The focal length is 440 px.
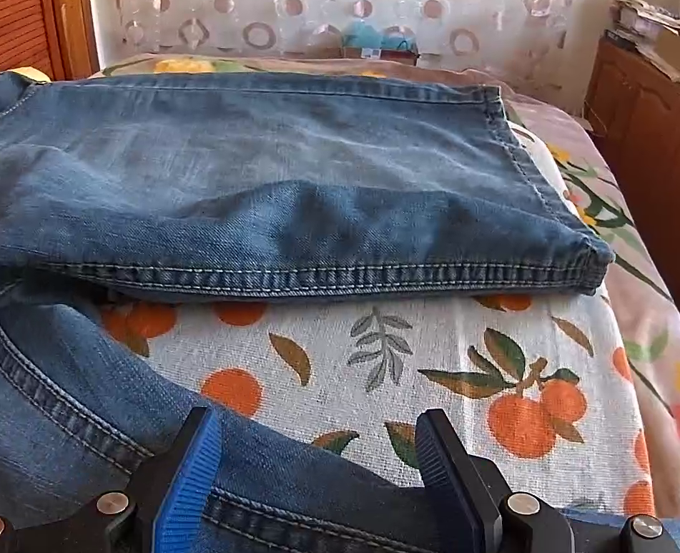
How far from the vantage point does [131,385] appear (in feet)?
0.40

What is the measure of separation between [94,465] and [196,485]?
1.70 inches

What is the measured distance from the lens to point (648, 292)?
1.981ft

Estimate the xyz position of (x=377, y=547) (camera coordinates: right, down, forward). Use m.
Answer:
(0.010, 0.066, 0.095)

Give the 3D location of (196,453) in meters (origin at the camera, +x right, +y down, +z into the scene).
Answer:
(-0.032, 0.039, 0.091)

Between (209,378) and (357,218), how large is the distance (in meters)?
0.08

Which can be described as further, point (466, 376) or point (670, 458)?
point (670, 458)

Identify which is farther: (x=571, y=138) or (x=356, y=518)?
(x=571, y=138)

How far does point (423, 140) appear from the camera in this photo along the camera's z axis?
288 millimetres

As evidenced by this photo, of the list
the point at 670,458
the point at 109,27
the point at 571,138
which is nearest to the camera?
the point at 670,458

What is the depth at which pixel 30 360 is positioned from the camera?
0.403 feet

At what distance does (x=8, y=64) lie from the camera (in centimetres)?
83.1

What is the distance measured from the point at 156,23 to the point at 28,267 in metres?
2.17

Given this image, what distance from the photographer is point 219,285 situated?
16.3 cm

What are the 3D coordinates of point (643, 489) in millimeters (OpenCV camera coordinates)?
(111, 73, 119)

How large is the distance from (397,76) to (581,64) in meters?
1.15

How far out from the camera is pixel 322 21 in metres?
1.75

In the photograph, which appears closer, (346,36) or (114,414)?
(114,414)

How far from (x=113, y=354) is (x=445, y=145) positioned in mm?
239

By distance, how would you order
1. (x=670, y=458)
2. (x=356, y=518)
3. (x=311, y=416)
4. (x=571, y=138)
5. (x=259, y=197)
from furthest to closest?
(x=571, y=138), (x=670, y=458), (x=259, y=197), (x=311, y=416), (x=356, y=518)

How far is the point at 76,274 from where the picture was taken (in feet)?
0.48

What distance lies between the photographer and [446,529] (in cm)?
8.2

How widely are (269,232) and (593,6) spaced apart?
6.914ft
